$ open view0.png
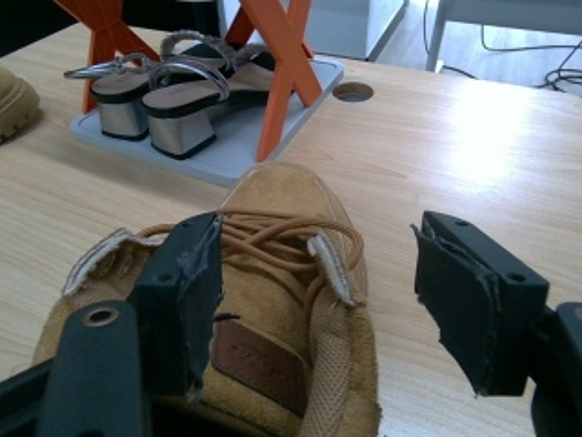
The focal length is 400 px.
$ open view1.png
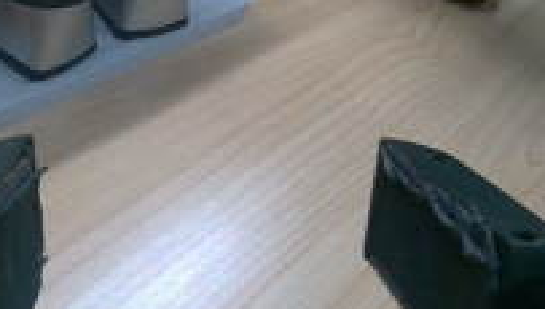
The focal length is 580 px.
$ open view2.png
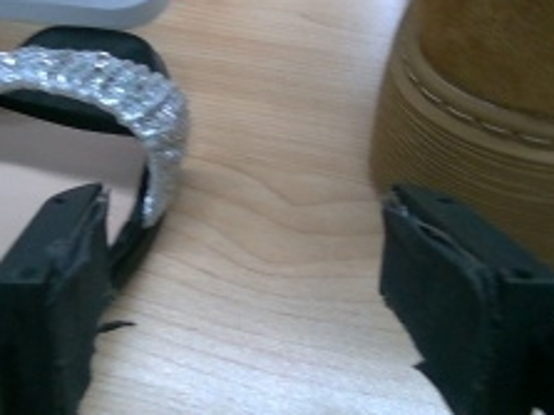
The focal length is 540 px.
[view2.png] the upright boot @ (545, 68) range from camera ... 13.8cm
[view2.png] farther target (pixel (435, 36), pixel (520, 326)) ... pixel (435, 36)
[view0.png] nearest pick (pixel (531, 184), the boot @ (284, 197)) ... the boot @ (284, 197)
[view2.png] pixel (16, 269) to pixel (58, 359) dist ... 1.3cm
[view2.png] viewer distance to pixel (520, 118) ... 14.8cm
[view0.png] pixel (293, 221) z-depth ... 19.8cm
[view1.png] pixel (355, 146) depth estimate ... 36.5cm
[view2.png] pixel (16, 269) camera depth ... 6.6cm
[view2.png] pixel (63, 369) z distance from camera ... 6.8cm
